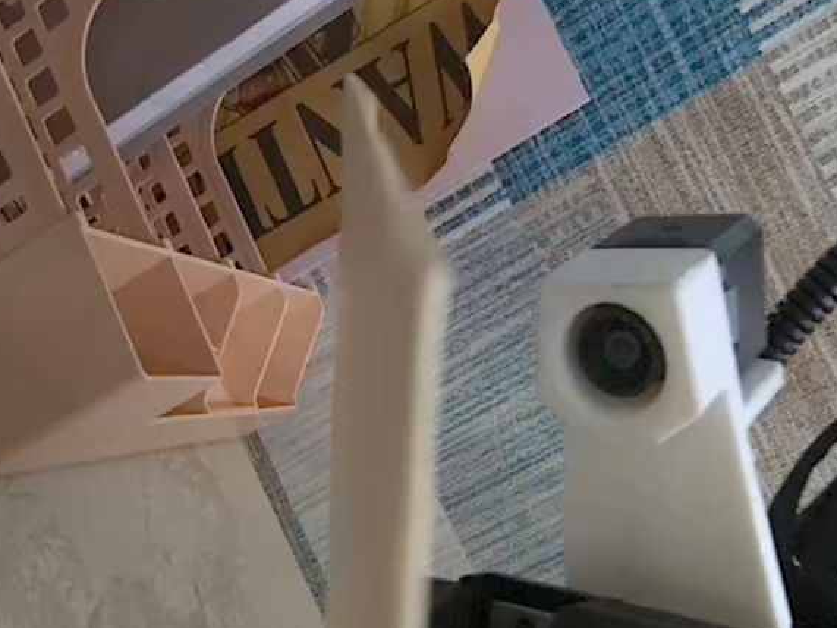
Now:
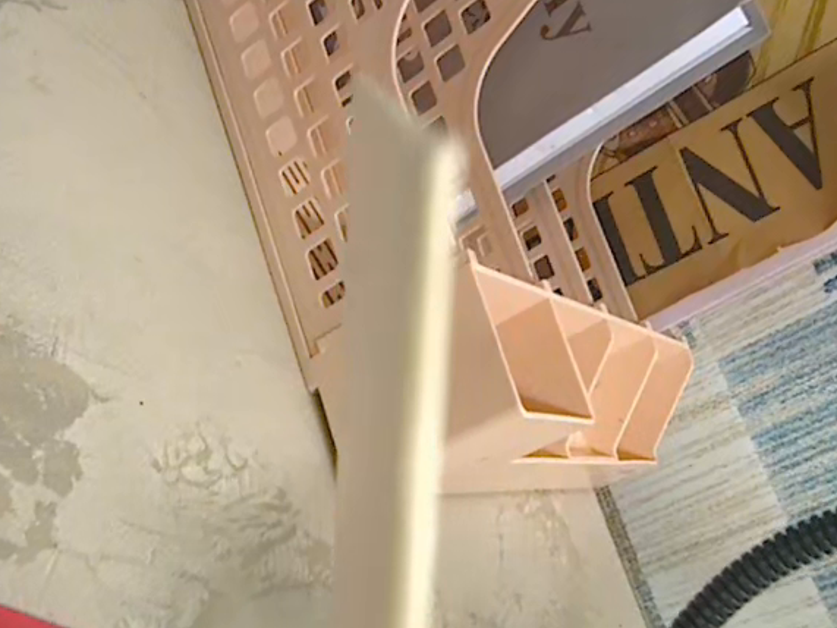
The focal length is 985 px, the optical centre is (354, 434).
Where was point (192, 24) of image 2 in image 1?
out of view
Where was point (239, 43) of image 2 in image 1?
out of view
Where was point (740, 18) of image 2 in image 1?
out of view
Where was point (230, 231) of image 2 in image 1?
out of view
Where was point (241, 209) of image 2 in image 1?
out of view
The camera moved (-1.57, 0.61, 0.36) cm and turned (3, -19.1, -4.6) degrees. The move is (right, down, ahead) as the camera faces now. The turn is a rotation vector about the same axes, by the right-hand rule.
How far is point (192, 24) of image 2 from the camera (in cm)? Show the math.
Match in image 1: out of view, so can't triangulate
Depth by eye: about 49.4 cm
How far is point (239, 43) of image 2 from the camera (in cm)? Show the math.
Match in image 1: out of view, so can't triangulate
Depth by eye: about 47.8 cm
